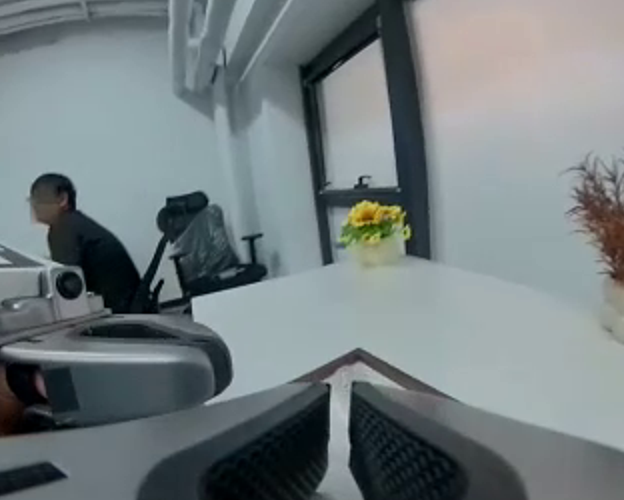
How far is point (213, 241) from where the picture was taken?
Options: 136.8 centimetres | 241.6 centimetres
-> 241.6 centimetres
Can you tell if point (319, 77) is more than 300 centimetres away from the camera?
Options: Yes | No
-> No
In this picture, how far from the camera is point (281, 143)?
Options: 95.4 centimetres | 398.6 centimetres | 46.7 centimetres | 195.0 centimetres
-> 195.0 centimetres
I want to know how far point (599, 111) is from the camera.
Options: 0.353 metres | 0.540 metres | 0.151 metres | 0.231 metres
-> 0.540 metres
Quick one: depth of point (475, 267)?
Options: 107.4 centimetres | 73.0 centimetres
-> 107.4 centimetres
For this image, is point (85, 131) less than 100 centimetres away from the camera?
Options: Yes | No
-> No
